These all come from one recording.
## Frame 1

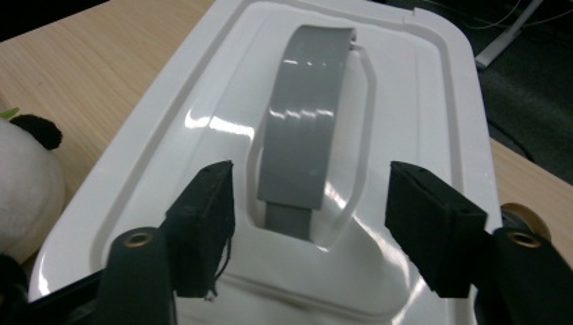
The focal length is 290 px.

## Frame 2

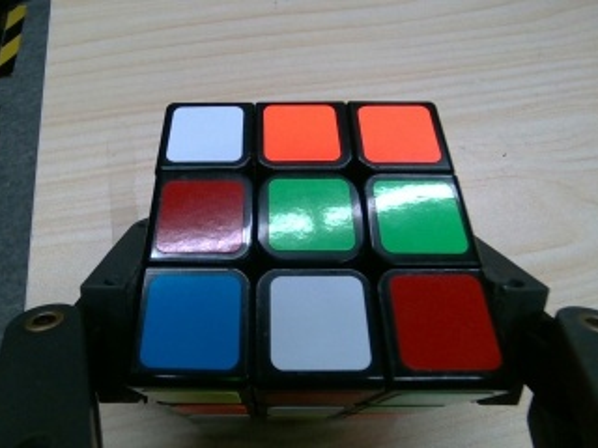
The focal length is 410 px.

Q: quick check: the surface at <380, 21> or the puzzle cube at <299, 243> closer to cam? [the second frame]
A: The puzzle cube at <299, 243>
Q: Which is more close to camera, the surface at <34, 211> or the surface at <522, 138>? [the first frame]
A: The surface at <34, 211>
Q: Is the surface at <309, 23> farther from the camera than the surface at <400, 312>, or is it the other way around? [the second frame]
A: The surface at <309, 23>
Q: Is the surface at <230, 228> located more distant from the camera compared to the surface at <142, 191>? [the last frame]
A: No
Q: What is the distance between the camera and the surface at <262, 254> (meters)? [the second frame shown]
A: 0.073 m
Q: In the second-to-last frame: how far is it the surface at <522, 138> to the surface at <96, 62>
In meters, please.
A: 1.460 m
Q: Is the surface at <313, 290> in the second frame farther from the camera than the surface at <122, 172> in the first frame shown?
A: No
